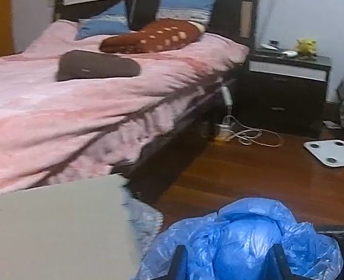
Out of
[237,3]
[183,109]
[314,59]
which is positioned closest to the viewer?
[183,109]

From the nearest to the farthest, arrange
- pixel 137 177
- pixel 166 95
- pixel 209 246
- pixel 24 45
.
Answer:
pixel 209 246
pixel 137 177
pixel 166 95
pixel 24 45

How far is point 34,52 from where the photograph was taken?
7.245 feet

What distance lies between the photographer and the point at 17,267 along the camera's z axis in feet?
1.002

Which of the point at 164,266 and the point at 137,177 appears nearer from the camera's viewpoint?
the point at 164,266

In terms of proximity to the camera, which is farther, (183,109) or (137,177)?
(183,109)

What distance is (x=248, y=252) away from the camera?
0.107 metres

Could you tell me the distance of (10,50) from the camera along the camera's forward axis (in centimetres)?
316.8

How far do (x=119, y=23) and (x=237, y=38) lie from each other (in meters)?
0.886

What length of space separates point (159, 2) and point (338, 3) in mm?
1240

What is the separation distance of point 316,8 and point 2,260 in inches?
82.11

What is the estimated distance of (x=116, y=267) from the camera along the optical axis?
309mm

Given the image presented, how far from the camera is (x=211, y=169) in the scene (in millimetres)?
1451

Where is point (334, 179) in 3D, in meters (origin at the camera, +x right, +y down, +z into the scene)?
(0.755, 0.177, 1.301)

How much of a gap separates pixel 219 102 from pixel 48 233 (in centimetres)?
137.6

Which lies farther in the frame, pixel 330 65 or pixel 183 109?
pixel 330 65

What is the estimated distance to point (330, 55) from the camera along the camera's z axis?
1811 mm

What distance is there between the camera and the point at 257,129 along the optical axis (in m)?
1.845

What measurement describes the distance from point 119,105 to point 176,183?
0.510 m

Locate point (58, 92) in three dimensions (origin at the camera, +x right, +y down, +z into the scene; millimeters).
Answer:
(-349, -149, 899)

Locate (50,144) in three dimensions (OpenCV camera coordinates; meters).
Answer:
(-0.309, 0.006, 0.747)

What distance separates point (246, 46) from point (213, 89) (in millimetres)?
599

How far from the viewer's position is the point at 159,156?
46.37 inches
